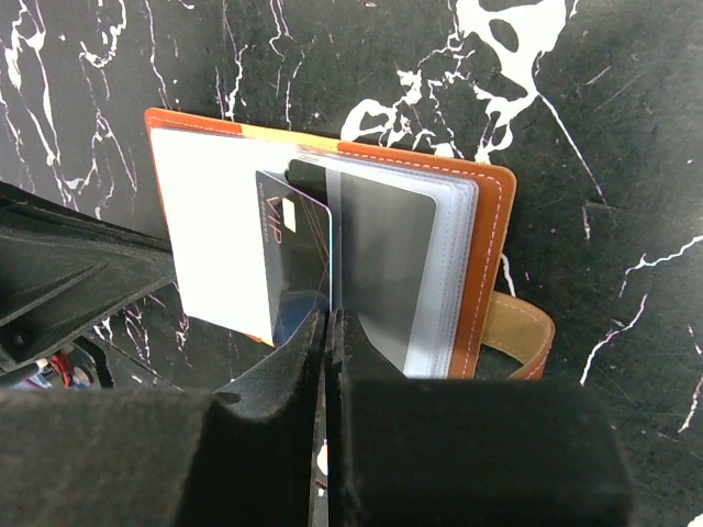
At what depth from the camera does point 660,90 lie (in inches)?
3.91

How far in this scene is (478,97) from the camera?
0.393ft

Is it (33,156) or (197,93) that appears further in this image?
(33,156)

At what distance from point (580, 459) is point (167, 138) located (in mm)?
184

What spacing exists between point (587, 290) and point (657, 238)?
2.3 centimetres

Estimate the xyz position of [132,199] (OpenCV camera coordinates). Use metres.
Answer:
(-0.115, -0.036, 0.225)

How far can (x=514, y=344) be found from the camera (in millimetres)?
142

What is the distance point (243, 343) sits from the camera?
23.0 cm

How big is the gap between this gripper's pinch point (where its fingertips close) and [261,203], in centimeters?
5.1

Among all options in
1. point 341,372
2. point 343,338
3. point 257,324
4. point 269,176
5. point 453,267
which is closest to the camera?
point 341,372

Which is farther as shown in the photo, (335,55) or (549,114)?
(335,55)

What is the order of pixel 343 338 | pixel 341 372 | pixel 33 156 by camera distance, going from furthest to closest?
pixel 33 156 → pixel 343 338 → pixel 341 372

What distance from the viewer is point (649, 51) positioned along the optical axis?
0.10 m

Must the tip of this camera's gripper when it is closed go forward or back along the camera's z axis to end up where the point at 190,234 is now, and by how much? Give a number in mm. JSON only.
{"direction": "forward", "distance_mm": 43}

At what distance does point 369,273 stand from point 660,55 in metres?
0.10

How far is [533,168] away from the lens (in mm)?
120

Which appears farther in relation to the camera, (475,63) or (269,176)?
(269,176)

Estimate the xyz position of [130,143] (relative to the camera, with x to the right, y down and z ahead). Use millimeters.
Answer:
(-107, -60, 207)

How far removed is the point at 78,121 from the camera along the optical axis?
22.0 cm

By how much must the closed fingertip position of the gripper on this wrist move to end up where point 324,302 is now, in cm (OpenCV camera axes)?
(-0.2, -0.4, 0.9)

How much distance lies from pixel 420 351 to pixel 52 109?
9.00 inches

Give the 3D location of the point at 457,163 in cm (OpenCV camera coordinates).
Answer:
(3.1, -3.1, 12.9)

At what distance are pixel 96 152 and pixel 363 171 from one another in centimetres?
16.5

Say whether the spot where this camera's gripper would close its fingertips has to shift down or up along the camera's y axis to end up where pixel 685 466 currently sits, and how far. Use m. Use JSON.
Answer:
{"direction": "down", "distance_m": 0.046}

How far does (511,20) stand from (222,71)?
103mm

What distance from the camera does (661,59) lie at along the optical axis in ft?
0.32

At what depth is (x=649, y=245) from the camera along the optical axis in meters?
0.11
